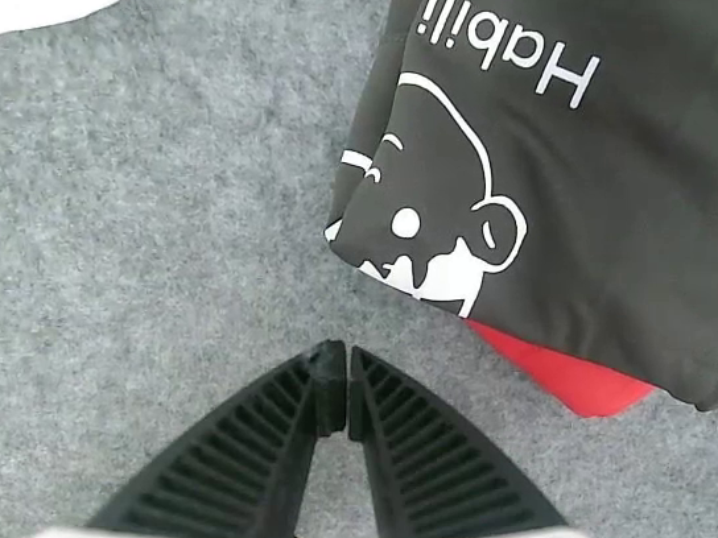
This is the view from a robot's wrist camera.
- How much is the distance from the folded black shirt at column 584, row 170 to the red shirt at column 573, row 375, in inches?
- Roughly 3.4 in in a straight line.
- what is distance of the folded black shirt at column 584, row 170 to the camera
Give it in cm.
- The camera is 21.2 cm from the folded black shirt at column 584, row 170.
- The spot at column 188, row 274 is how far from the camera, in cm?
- Estimated at 25.6 cm.
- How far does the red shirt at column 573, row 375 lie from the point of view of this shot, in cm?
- 24.5 cm or so.
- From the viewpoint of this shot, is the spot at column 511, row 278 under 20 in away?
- Yes
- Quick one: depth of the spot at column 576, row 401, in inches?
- I'd estimate 10.0 in.
